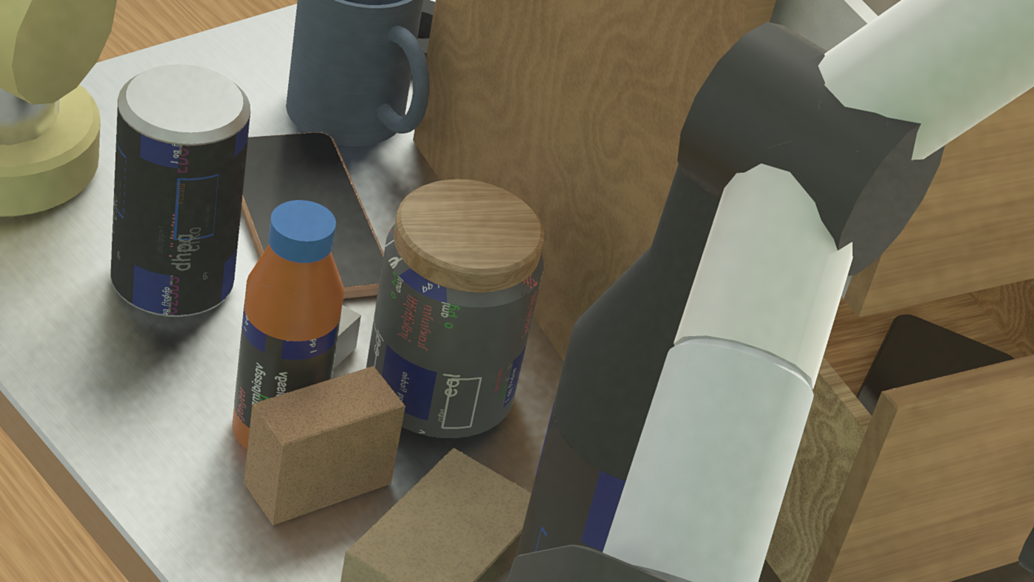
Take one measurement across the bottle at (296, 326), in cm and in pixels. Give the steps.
Actual size ≈ 4.6 cm
Opposite edges: (242, 320), (338, 331)
Size in the image = √((338 − 242)² + (331 − 320)²) = 97 px
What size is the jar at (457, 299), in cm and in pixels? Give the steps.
Actual size ≈ 13.1 cm
Opposite edges: (434, 437), (477, 181)
Size in the image = √((477 − 434)² + (437 − 181)²) = 260 px
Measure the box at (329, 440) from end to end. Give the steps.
Actual size ≈ 8.0 cm
Opposite edges: (245, 470), (402, 415)
Size in the image = √((402 − 245)² + (470 − 415)²) = 166 px
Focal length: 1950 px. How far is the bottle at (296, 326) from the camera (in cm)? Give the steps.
Depth = focal length × actual size ÷ size in the image = 1950 × 4.6 ÷ 97 = 92.5 cm
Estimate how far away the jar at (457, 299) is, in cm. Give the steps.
Depth = focal length × actual size ÷ size in the image = 1950 × 13.1 ÷ 260 = 98.2 cm
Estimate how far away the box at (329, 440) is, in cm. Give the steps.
Depth = focal length × actual size ÷ size in the image = 1950 × 8.0 ÷ 166 = 94.0 cm
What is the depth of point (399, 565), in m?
0.897
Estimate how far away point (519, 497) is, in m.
0.942
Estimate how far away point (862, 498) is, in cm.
86.6
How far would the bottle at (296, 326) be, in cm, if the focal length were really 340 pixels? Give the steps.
Depth = focal length × actual size ÷ size in the image = 340 × 4.6 ÷ 97 = 16.1 cm
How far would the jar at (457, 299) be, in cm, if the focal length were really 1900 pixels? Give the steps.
Depth = focal length × actual size ÷ size in the image = 1900 × 13.1 ÷ 260 = 95.7 cm
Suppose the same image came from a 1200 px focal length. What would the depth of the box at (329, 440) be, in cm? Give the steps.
Depth = focal length × actual size ÷ size in the image = 1200 × 8.0 ÷ 166 = 57.8 cm
